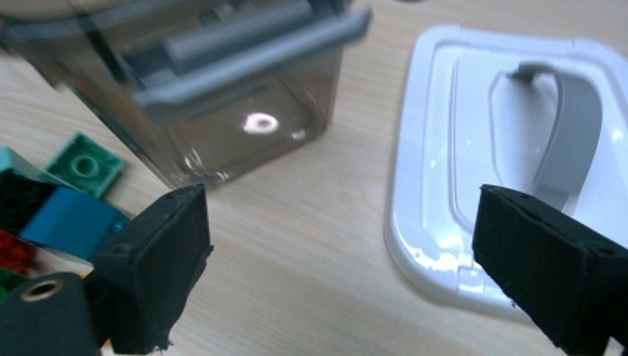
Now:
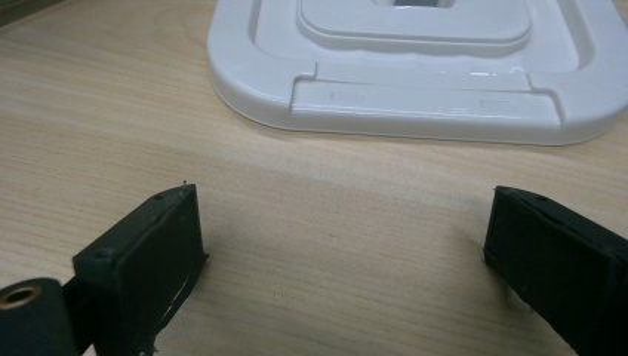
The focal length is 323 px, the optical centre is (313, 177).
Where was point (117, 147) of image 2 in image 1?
[326, 293]
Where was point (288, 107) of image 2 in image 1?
[454, 291]
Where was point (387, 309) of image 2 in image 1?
out of view
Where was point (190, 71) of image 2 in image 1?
[370, 234]
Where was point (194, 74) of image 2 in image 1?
[373, 238]
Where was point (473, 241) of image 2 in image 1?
out of view
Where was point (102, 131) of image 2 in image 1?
[314, 277]
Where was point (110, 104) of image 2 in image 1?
[317, 254]
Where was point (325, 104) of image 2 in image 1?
[480, 293]
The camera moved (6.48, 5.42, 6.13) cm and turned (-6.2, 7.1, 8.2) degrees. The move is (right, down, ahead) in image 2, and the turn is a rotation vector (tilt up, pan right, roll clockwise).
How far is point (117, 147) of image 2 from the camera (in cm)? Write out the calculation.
Same point in image 1: (326, 293)
Lens distortion: small
Without the rotation = (326, 293) rotated by (6.2, -7.1, -8.2) degrees = (300, 255)
Parallax in x = 300 - 117 = 183 px
Pixels from centre = 300 - 313 = -13 px
Depth = (focal length * move right - pixels from centre * move ahead) / parallax = (323 * 6.48 - (-13) * 6.13) / 183 = (2093.04 - (-79.69)) / 183 = 2172.73 / 183 = 11.9 cm
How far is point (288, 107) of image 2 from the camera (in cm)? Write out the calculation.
Same point in image 1: (454, 291)
Lens distortion: small
Without the rotation = (454, 291) rotated by (6.2, -7.1, -8.2) degrees = (417, 232)
Parallax in x = 417 - 288 = 129 px
Pixels from centre = 417 - 313 = 104 px
Depth = (focal length * move right - pixels from centre * move ahead) / parallax = (323 * 6.48 - 104 * 6.13) / 129 = (2093.04 - 637.52) / 129 = 1455.52 / 129 = 11.3 cm
